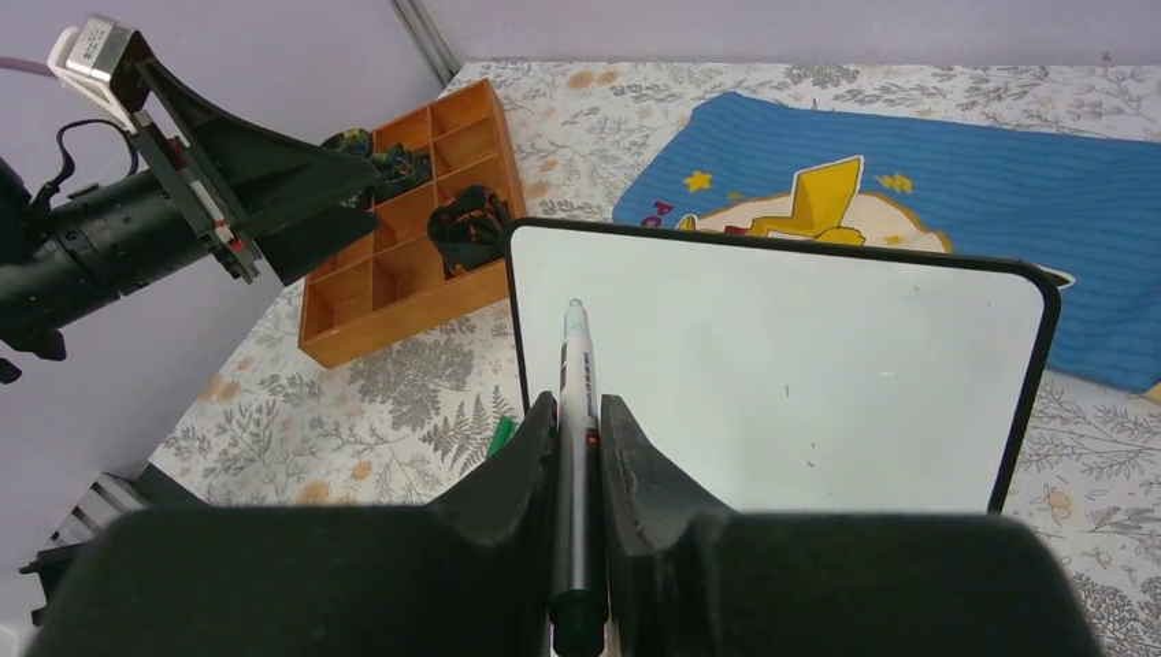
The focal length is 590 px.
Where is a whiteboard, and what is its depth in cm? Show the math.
Position in the image: (820, 368)
Edges: (519, 354), (1032, 398)
Size in pixels = √((1032 - 519)² + (398 - 354)²) = 515 px
True size ≈ 29.6 cm
Distance = focal length × true size / size in pixels = 590 × 29.6 / 515 = 33.9 cm
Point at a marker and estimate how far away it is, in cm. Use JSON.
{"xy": [578, 601], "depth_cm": 8.8}
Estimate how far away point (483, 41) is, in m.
0.882
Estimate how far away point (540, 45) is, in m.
0.838
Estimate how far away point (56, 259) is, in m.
0.308
